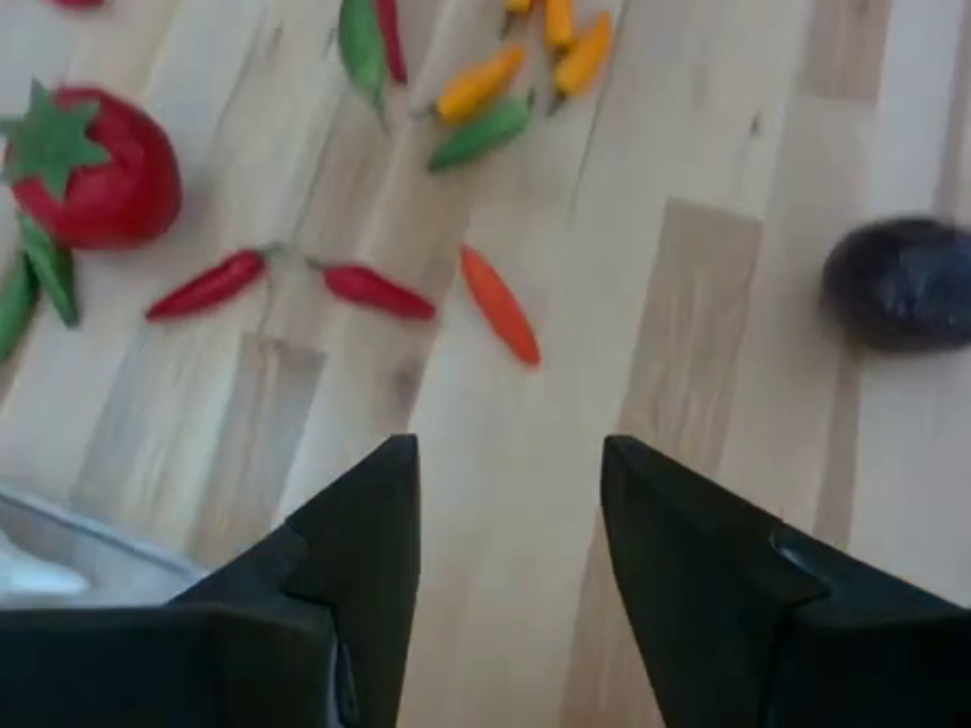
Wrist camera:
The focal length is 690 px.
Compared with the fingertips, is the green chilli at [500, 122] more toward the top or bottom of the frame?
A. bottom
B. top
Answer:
B. top
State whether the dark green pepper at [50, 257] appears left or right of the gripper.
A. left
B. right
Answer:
A. left
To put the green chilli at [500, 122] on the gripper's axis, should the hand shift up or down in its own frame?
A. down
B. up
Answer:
B. up
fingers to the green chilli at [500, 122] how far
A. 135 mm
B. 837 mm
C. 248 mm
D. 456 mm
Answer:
C. 248 mm
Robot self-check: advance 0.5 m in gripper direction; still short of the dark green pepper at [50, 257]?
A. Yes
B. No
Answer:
B. No
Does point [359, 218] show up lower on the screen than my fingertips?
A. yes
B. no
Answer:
B. no
